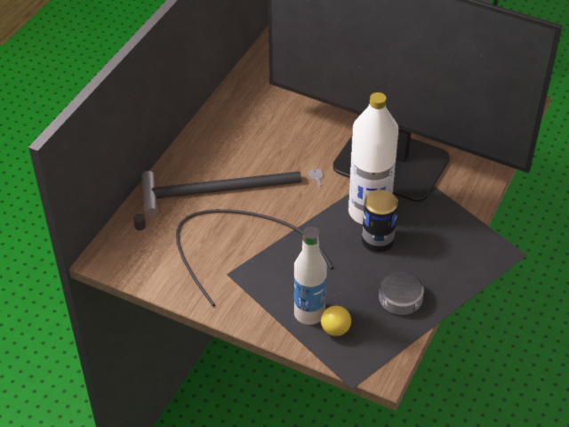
greater camera distance (the spot at pixel 504,398, the bottle at pixel 372,154): spot at pixel 504,398
the ball at pixel 336,320 z distance from camera (feet): 7
spatial distance the spot at pixel 383,146 to the ball at pixel 336,320 (feet): 1
the spot at pixel 517,160 camera distance (feet): 7
the bottle at pixel 372,154 ↔ the spot at pixel 504,398 distance (feet): 4
